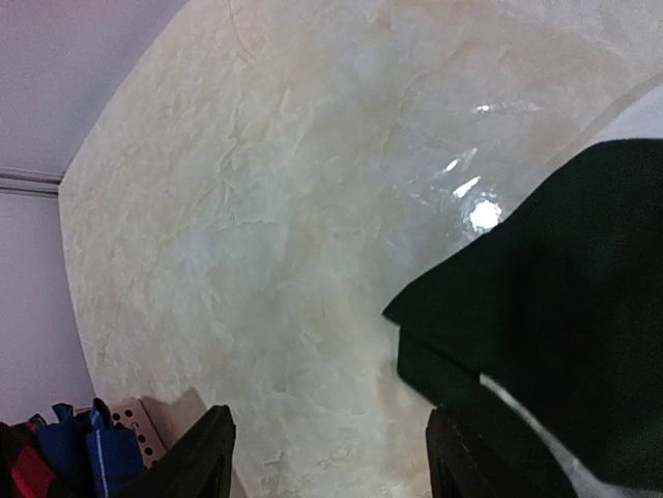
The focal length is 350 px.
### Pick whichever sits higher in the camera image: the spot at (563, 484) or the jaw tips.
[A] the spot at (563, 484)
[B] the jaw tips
B

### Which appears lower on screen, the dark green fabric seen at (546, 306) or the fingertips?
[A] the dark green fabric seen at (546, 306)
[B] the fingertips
B

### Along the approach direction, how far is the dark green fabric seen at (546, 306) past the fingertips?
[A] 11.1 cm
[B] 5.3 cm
B

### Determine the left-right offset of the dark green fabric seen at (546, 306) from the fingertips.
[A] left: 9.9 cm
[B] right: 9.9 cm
B

